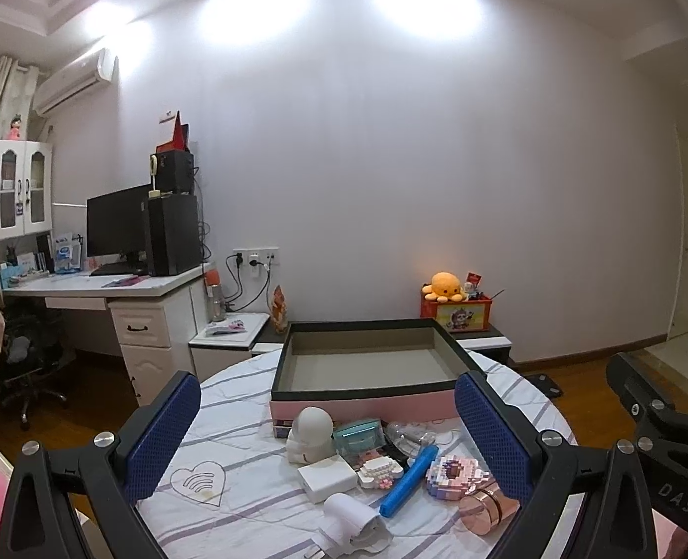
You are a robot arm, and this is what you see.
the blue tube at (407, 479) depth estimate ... 9.8 in
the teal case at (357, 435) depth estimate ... 11.7 in
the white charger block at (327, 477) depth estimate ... 9.9 in
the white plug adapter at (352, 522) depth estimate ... 7.0 in
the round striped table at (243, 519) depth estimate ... 8.1 in
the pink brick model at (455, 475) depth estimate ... 9.7 in
